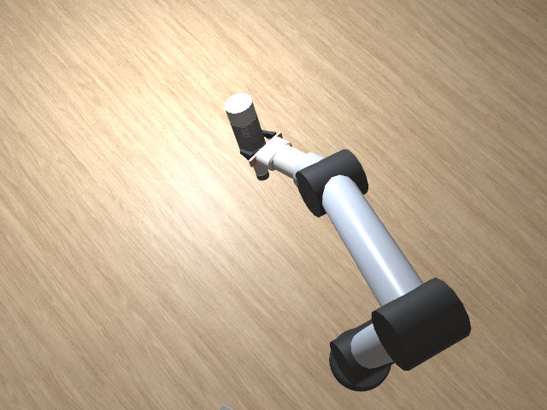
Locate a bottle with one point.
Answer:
(246,127)

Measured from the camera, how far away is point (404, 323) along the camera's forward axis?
0.965 metres

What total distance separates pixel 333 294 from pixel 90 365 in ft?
1.869

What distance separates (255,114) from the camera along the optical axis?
1398mm

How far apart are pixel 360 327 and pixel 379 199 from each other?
0.389 metres

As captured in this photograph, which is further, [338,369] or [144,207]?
[144,207]

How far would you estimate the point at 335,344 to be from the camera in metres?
1.355

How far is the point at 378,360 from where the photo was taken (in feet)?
3.977

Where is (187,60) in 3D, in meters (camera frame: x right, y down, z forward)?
(-0.238, -0.401, 1.831)

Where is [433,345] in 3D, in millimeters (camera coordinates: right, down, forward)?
(235, 207, 972)

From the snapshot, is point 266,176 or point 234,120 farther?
point 266,176

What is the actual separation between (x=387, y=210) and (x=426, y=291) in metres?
0.653

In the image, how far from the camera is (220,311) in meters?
1.518

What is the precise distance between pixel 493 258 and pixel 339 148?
0.467 metres

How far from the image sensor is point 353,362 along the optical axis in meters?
1.327

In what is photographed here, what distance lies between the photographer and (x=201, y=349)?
58.22 inches

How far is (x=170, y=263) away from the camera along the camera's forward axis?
1568 mm

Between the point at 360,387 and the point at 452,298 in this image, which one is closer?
the point at 452,298
